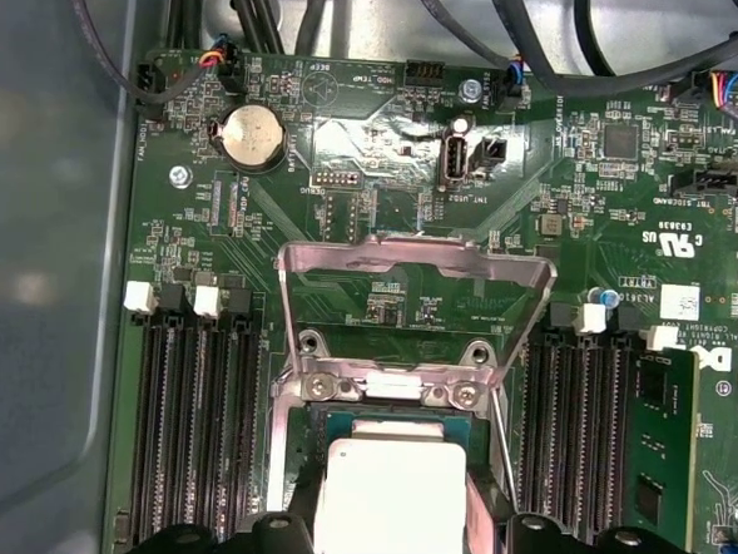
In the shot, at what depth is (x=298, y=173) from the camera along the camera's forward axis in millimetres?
164

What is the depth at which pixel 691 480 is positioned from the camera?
0.130m

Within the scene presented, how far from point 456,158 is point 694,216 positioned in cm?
8.5

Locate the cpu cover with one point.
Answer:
(411, 260)

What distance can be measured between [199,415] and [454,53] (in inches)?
6.03

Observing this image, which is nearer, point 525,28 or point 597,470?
point 525,28

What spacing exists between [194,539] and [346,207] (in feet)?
0.341

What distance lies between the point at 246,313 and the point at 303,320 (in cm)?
2.2

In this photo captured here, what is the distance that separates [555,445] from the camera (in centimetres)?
15.9

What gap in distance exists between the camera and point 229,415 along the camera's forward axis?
159 millimetres

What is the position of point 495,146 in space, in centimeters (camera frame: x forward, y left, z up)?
(15.8, -4.0, 4.1)

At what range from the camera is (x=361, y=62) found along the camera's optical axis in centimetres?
16.7

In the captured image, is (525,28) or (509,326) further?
(509,326)

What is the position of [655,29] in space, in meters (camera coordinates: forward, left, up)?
(0.183, -0.106, 0.092)

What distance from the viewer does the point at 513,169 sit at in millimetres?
166

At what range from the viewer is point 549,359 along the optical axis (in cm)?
16.0

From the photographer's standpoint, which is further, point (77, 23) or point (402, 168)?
point (402, 168)

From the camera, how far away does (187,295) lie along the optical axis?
161 mm
